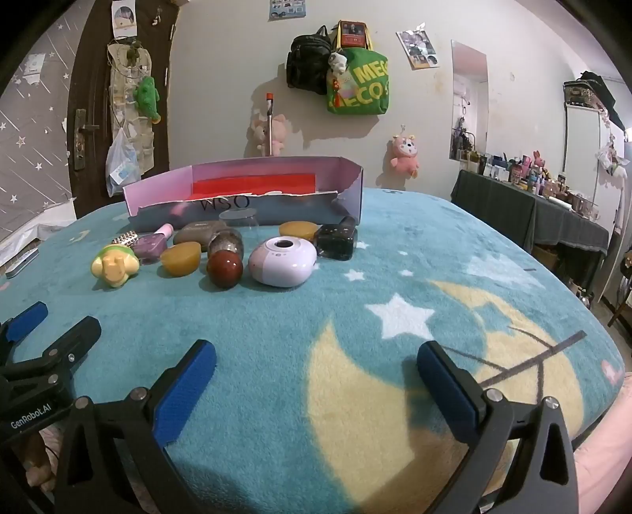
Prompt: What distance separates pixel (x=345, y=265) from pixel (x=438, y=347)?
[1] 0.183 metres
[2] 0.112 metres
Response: 2

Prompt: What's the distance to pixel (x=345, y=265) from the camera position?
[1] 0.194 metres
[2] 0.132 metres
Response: 1

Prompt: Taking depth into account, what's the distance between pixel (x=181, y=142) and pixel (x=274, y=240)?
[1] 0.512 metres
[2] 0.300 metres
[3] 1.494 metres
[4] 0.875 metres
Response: 3

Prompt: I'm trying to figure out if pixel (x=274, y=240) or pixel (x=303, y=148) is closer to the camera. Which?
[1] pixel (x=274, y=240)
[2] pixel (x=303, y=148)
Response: 1

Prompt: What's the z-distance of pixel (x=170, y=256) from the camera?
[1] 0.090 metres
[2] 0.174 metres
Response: 2

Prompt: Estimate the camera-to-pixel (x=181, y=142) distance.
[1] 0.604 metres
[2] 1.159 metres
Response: 2

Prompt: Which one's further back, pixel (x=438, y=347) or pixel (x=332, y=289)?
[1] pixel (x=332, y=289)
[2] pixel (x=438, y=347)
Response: 1

